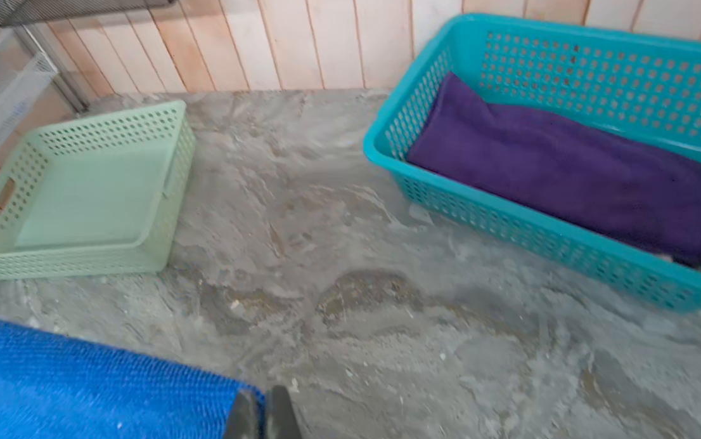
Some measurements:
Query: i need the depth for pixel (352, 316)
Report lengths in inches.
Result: It's roughly 19.8in from the lens.
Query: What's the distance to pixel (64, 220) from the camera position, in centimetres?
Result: Estimated at 63.2cm.
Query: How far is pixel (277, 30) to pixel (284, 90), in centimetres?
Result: Roughly 10.4cm.
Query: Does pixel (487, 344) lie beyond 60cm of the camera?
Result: nope
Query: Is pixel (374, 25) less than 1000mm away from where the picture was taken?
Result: yep
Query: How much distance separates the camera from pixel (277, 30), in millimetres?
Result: Approximately 645mm.
